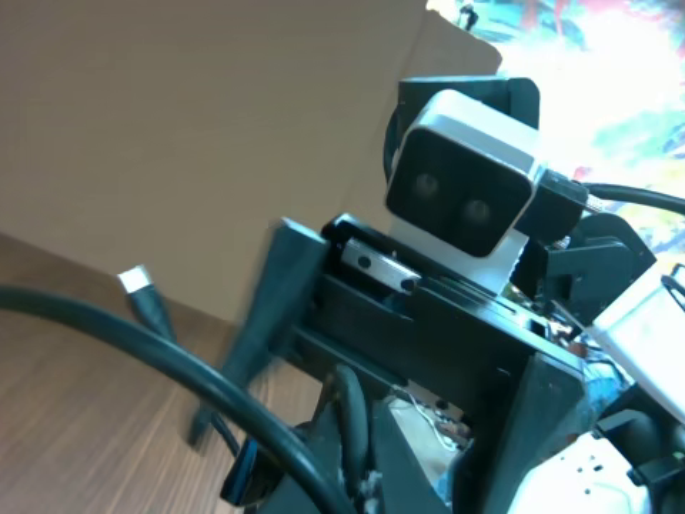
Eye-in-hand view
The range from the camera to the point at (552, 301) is 259 mm.
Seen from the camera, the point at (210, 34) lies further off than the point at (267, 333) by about 594 mm.
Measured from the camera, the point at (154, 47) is 749 mm away.
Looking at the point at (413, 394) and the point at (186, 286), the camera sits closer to the point at (413, 394).
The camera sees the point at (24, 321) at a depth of 674 mm.
